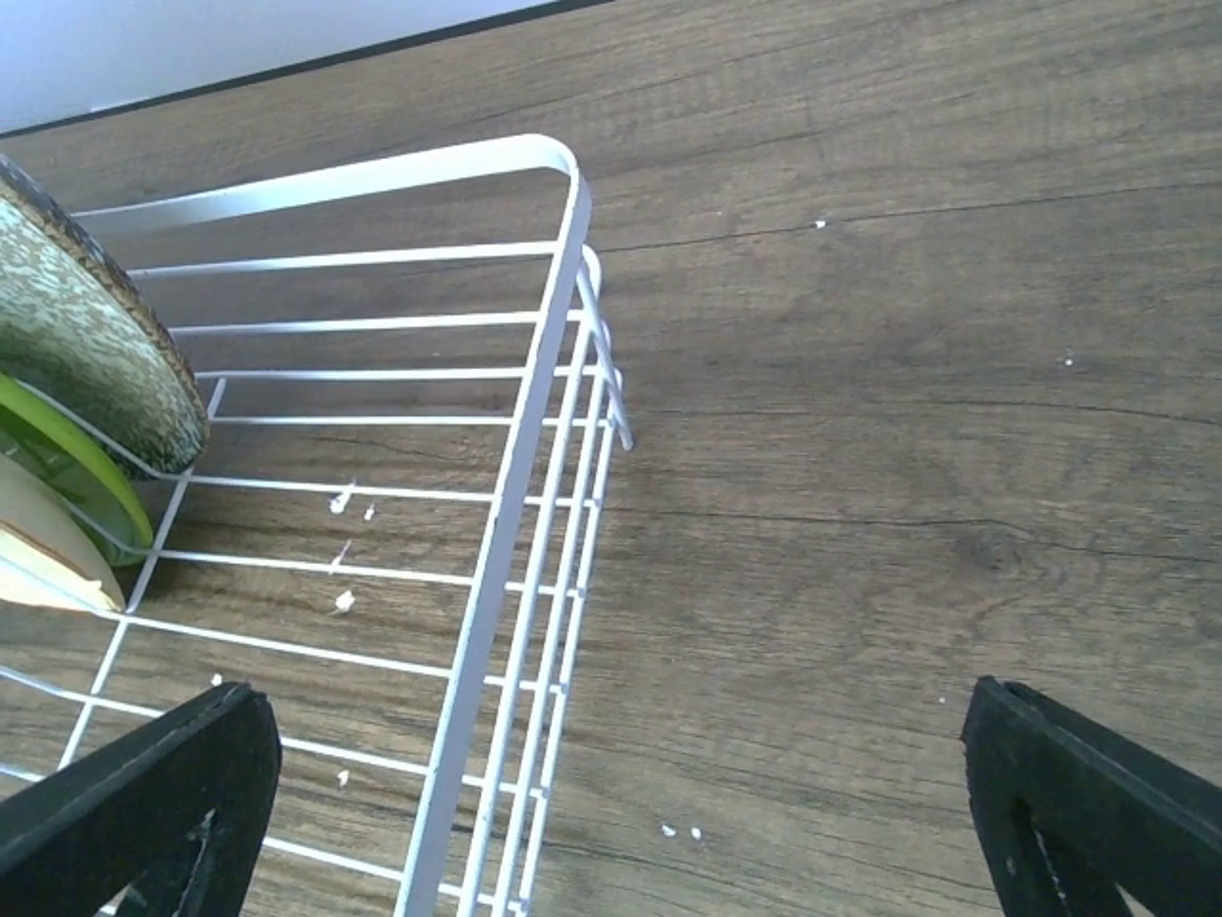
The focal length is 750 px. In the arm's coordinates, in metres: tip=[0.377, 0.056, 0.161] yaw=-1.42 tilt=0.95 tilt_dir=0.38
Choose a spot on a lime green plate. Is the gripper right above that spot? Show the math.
Lime green plate: pixel (41, 438)
Spot straight below the gripper: (766, 795)
Offset right in the image ≈ -0.236 m
Offset up in the image ≈ 0.113 m
Image right, in the arm's axes = (cos(yaw), sin(yaw)) = (cos(-1.42), sin(-1.42)) = (0.150, -0.989)
Image up, in the arm's axes = (-sin(yaw), cos(yaw)) = (0.989, 0.150)
Move = offset right * image right + offset up * image up = -0.236 * (0.150, -0.989) + 0.113 * (0.989, 0.150) = (0.076, 0.250) m
New position = tip + move = (0.377, 0.056) + (0.076, 0.250) = (0.453, 0.306) m
Distance to move = sqrt(0.076^2 + 0.250^2) = 0.261 m
Lined up (within 0.02 m)? 0.261 >= 0.02, so no
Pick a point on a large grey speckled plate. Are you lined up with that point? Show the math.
Large grey speckled plate: pixel (83, 339)
Spot straight below the gripper: (766, 795)
Offset right in the image ≈ -0.215 m
Offset up in the image ≈ 0.143 m
Image right, in the arm's axes = (cos(yaw), sin(yaw)) = (cos(-1.42), sin(-1.42)) = (0.150, -0.989)
Image up, in the arm's axes = (-sin(yaw), cos(yaw)) = (0.989, 0.150)
Move = offset right * image right + offset up * image up = -0.215 * (0.150, -0.989) + 0.143 * (0.989, 0.150) = (0.109, 0.234) m
New position = tip + move = (0.377, 0.056) + (0.109, 0.234) = (0.486, 0.290) m
Distance to move = sqrt(0.109^2 + 0.234^2) = 0.258 m
Lined up (within 0.02 m)? 0.258 >= 0.02, so no
